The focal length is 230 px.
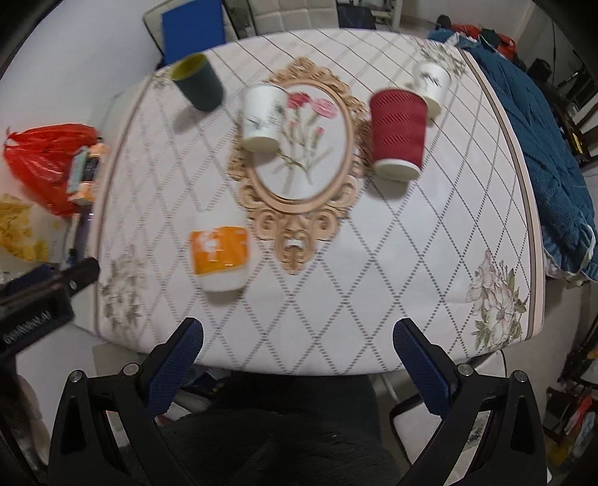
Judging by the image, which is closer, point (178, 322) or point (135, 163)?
point (178, 322)

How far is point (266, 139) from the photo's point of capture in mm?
277

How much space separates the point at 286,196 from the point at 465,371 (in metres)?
0.29

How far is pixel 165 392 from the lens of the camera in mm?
68

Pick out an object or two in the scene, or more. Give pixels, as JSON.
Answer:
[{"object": "blue blanket", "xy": [538, 138]}]

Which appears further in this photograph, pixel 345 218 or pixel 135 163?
pixel 135 163

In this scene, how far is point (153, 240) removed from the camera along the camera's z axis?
1.091 feet

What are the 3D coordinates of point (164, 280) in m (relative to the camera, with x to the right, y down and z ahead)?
(-0.209, 0.041, 0.321)

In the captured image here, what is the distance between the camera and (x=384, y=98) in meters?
0.23

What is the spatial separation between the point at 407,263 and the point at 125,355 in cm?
95.3

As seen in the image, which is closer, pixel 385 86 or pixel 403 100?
pixel 403 100

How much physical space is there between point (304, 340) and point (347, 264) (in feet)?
0.37

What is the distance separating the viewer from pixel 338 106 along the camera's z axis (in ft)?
1.03

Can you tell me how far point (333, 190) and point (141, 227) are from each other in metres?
0.33

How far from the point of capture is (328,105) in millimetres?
317

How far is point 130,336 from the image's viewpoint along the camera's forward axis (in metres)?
0.32

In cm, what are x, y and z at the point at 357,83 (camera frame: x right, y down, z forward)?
(10.8, -30.3, 31.6)

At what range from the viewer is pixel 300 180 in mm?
308
